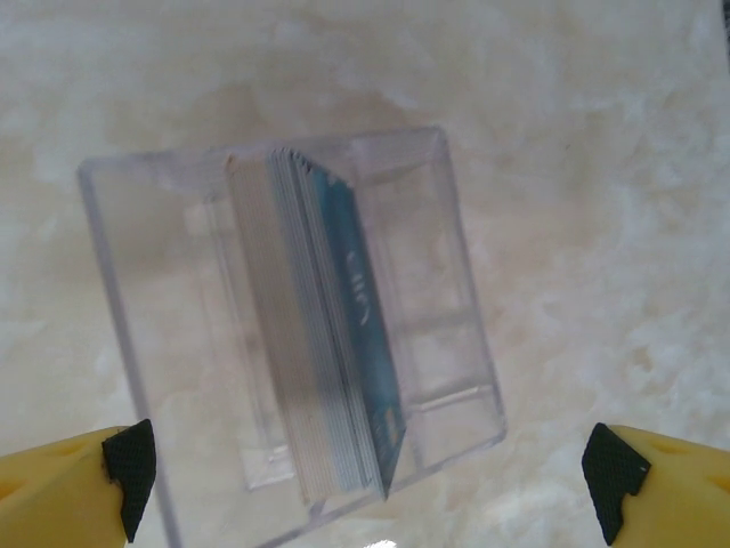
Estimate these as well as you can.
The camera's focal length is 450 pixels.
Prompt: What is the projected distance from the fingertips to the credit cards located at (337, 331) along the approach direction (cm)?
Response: Approximately 2.3 centimetres.

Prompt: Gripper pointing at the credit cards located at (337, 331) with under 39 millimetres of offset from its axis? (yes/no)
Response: Yes.

